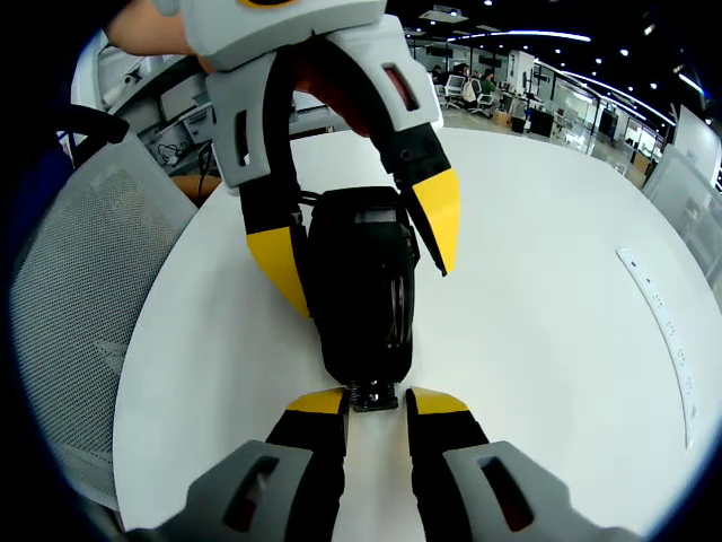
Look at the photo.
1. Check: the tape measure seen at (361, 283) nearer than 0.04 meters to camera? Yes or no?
No
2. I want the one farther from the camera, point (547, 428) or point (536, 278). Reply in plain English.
The more distant is point (536, 278).
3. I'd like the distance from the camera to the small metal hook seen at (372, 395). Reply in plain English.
I'd say 0.108 meters.
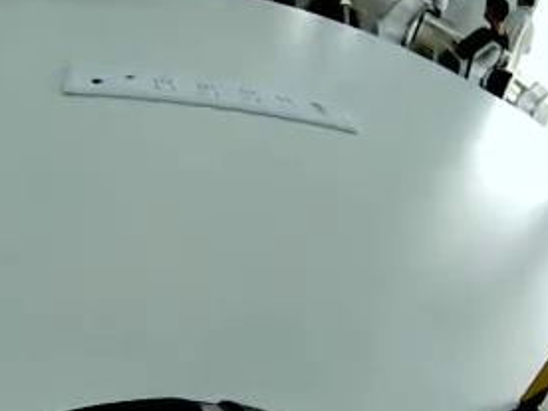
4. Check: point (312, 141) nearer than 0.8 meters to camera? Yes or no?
Yes
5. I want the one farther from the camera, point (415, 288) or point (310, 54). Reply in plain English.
The more distant is point (310, 54).
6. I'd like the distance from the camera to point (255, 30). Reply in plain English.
I'd say 0.618 meters.
